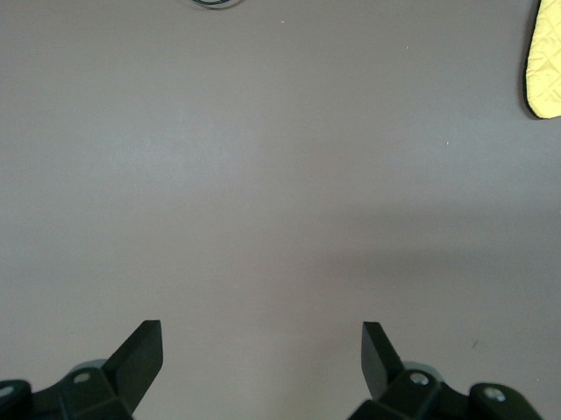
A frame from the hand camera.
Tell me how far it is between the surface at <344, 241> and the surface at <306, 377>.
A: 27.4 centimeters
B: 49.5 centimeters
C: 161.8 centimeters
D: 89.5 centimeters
A

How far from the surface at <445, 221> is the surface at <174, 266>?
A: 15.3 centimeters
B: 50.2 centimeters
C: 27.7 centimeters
B

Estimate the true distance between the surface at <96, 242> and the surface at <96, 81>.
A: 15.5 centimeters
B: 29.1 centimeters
B

